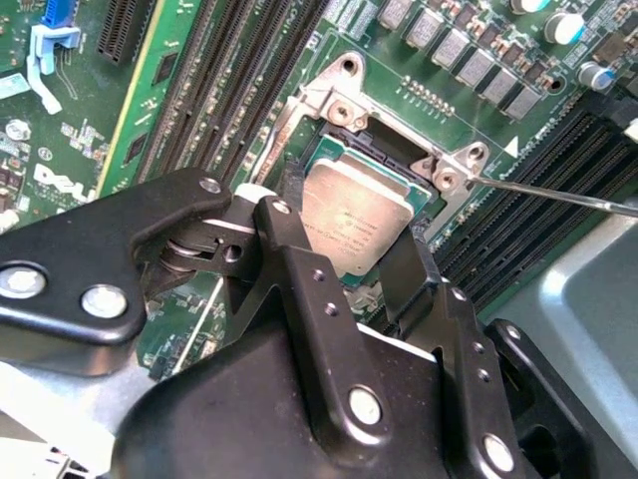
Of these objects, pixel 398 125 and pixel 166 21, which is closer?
pixel 166 21

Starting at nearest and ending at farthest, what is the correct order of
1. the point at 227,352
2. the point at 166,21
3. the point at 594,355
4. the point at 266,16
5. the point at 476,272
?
the point at 227,352 → the point at 166,21 → the point at 266,16 → the point at 594,355 → the point at 476,272

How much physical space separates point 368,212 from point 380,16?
63 millimetres

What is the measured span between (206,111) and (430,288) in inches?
3.78

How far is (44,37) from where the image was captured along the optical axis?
0.378 ft

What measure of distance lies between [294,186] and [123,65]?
0.073 metres

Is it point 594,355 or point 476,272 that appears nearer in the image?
point 594,355

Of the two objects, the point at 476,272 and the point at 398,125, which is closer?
the point at 398,125

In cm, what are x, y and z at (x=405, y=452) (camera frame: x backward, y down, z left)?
(-6.5, 3.6, -1.4)

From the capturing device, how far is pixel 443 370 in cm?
8.8

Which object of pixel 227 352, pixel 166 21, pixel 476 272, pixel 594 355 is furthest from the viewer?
pixel 476 272

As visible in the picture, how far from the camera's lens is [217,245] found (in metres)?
0.102

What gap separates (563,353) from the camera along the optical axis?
15.0cm

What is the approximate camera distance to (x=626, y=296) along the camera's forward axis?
14.3 centimetres

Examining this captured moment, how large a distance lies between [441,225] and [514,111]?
0.165ft

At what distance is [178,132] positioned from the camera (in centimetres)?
14.0

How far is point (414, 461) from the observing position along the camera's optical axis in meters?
0.064

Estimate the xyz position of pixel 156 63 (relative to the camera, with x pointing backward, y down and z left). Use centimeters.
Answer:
(-10.9, -4.8, 4.5)

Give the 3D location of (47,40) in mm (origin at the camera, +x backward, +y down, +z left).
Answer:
(-117, -59, 81)

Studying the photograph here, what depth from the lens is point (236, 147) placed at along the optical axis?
0.473ft

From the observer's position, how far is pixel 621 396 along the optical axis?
0.419 ft

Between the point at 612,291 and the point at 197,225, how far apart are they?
0.500ft
